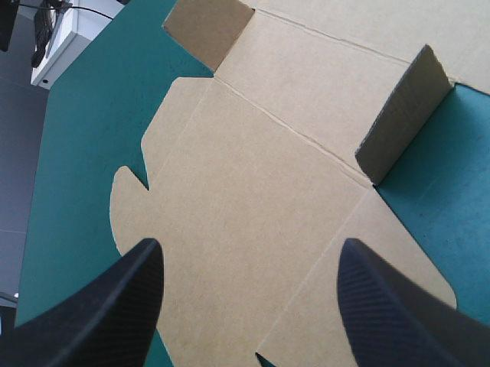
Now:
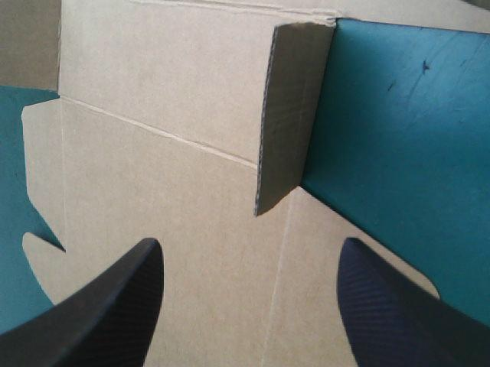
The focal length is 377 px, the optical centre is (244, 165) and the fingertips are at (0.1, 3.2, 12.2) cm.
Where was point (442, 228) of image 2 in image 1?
[481, 253]
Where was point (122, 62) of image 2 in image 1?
[275, 67]
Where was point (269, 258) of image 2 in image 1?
[323, 237]
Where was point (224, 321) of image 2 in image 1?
[257, 280]
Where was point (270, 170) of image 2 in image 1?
[367, 150]
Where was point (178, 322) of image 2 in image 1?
[215, 271]
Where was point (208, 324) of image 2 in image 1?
[242, 279]
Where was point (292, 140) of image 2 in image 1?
[392, 140]
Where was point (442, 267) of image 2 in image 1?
[467, 282]
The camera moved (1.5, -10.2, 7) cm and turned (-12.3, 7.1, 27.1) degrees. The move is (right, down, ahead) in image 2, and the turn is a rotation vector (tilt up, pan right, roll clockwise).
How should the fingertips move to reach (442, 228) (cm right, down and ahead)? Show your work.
Same point in image 1: (481, 253)
Lens distortion: small
Without the rotation = (481, 253) rotated by (12.3, -7.1, -27.1) degrees = (417, 71)
Disparity in y = 71 - 228 = -157 px
Pixels from centre = 71 - 165 = -94 px
Depth = (focal length * move down - pixels from centre * move ahead) / disparity = (377 * (-10.2) - (-94) * 7) / (-157) = (-3845.4 - (-658)) / (-157) = -3187.4 / (-157) = 20.3 cm
Right of the camera = (x - centre x) * depth / focal length = (442 - 244) * 20.3 / 377 = 10.7 cm
Down from the camera = (y - centre y) * depth / focal length = (228 - 165) * 20.3 / 377 = 3.4 cm
Offset = (right, down, depth) - fingertips = (10.7, 3.4, 20.3) - (0.1, 3.2, 12.2) = (10.6, 0.2, 8.1) cm
Between the fingers? no
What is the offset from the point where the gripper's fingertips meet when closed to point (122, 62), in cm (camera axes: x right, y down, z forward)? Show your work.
Same point in image 1: (275, 67)
Lens distortion: small
Without the rotation = (275, 67) rotated by (12.3, -7.1, -27.1) degrees = (158, -16)
Disparity in y = -16 - 62 = -78 px
Pixels from centre = -16 - 165 = -181 px
Depth = (focal length * move down - pixels from centre * move ahead) / disparity = (377 * (-10.2) - (-181) * 7) / (-78) = (-3845.4 - (-1267)) / (-78) = -2578.4 / (-78) = 33.1 cm
Right of the camera = (x - centre x) * depth / focal length = (122 - 244) * 33.1 / 377 = -10.7 cm
Down from the camera = (y - centre y) * depth / focal length = (62 - 165) * 33.1 / 377 = -9.0 cm
Offset = (right, down, depth) - fingertips = (-10.7, -9.0, 33.1) - (0.1, 3.2, 12.2) = (-10.8, -12.2, 20.9) cm
Between the fingers? no
